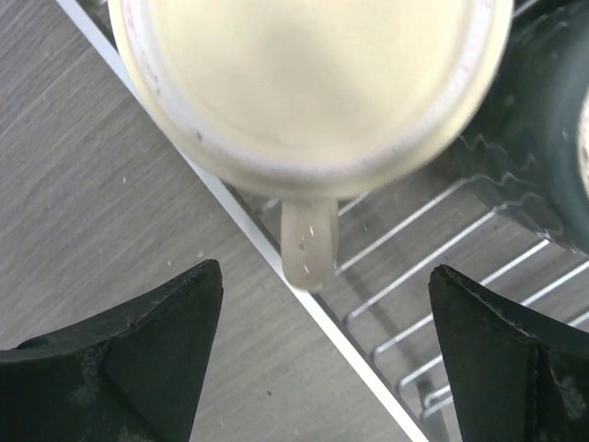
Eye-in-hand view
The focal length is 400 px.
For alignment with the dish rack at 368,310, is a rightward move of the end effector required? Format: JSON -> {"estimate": true}
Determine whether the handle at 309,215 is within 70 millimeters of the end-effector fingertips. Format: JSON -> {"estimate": true}
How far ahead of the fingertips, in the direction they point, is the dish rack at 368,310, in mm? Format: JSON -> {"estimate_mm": 38}
